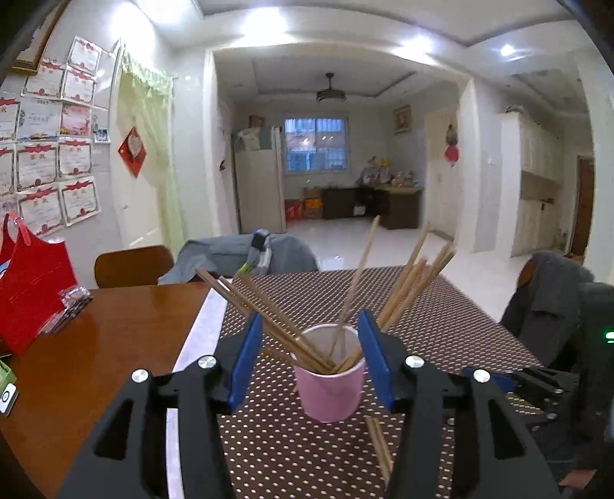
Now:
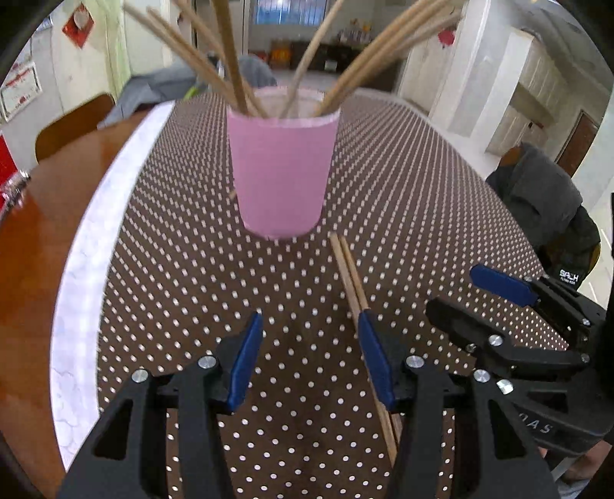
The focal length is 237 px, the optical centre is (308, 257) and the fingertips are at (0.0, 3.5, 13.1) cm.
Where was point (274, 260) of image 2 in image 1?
[327, 436]
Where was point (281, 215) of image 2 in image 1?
[332, 409]
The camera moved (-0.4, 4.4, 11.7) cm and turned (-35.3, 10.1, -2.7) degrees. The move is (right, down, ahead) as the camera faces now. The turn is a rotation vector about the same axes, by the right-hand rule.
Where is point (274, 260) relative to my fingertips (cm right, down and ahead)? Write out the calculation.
Match in image 1: (327, 436)
Lens distortion: too large to triangulate
Depth by eye ~ 19.2 cm
Right of the camera = (x - centre x) * depth / focal length = (274 - 308) * 19.2 / 237 = -2.8 cm
Down from the camera = (y - centre y) * depth / focal length = (260 - 257) * 19.2 / 237 = 0.2 cm
From the fingertips = (right, down, depth) - fingertips = (-2.8, 0.2, 19.2) - (0.0, 3.5, 13.1) = (-2.8, -3.3, 6.1) cm
Is that point where the fingertips would close? no
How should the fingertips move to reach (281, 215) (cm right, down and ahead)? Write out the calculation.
Match in image 1: (332, 409)
Lens distortion: too large to triangulate
Depth by eye ~ 18.1 cm
Right of the camera = (x - centre x) * depth / focal length = (281 - 308) * 18.1 / 237 = -2.1 cm
Down from the camera = (y - centre y) * depth / focal length = (215 - 257) * 18.1 / 237 = -3.2 cm
From the fingertips = (right, down, depth) - fingertips = (-2.1, -3.2, 18.1) - (0.0, 3.5, 13.1) = (-2.1, -6.7, 5.0) cm
Is that point where the fingertips would close? no
